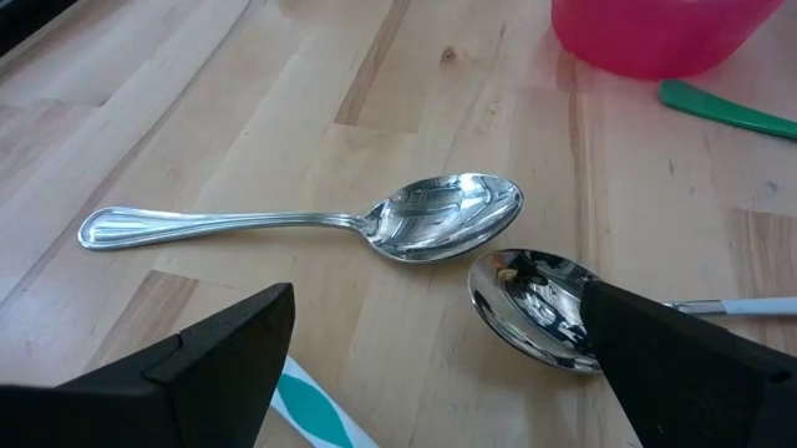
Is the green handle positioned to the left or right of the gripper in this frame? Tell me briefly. Right for the green handle.
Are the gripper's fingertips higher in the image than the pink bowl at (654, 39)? No.
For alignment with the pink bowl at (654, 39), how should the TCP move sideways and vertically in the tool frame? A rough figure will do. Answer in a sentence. Move the gripper 11 centimeters to the right and 8 centimeters up.
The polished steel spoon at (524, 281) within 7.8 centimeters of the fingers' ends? yes
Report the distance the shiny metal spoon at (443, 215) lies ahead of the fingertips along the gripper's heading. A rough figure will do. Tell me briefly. Roughly 5 centimeters ahead of the tips.
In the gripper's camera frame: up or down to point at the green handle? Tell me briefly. Up in the wrist-cam view.
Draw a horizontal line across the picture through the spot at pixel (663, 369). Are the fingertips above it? Yes.
